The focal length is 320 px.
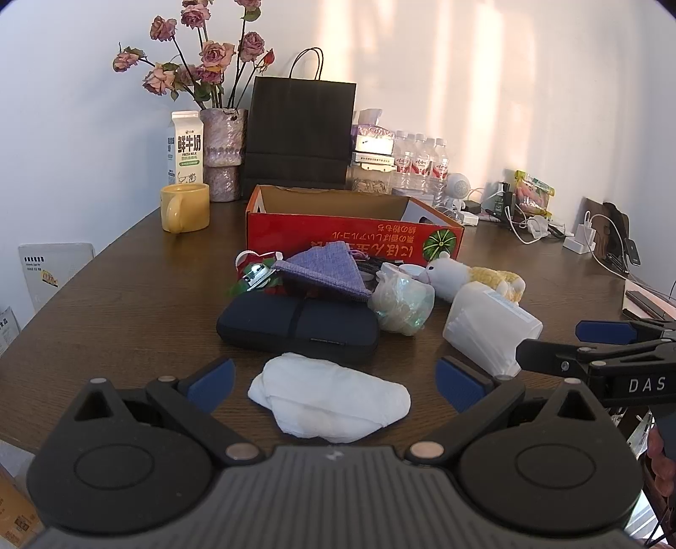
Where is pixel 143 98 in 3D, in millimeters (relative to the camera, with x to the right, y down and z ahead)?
(-558, -533, 673)

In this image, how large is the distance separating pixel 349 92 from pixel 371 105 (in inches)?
5.94

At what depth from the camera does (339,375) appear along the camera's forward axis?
0.236 m

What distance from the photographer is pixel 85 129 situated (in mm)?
664

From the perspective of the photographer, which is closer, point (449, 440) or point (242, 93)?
point (449, 440)

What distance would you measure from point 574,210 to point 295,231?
50.04 inches

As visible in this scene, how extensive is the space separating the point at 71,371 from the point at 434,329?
365 mm

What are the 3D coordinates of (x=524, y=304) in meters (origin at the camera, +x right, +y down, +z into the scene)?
(0.280, 0.033, 0.409)

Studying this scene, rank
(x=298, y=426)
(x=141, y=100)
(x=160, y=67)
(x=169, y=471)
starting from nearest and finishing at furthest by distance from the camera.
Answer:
(x=169, y=471)
(x=298, y=426)
(x=160, y=67)
(x=141, y=100)

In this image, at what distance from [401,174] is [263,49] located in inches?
19.99

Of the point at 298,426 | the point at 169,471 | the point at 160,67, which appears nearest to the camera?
the point at 169,471

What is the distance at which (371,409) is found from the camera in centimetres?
20.7

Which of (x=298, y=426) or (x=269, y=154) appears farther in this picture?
(x=269, y=154)

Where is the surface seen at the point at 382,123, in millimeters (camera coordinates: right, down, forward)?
(136, -460, 827)

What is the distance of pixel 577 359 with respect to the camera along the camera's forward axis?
0.126m

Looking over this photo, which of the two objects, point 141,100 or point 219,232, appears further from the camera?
point 141,100

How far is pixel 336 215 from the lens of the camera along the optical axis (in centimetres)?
65.5

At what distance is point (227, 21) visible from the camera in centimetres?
61.8

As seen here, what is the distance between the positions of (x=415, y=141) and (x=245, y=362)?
2.704 ft

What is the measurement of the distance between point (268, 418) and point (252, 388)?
0.091 ft

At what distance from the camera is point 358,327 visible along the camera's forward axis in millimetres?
268

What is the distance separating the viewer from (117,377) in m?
0.206

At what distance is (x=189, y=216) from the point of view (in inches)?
20.30
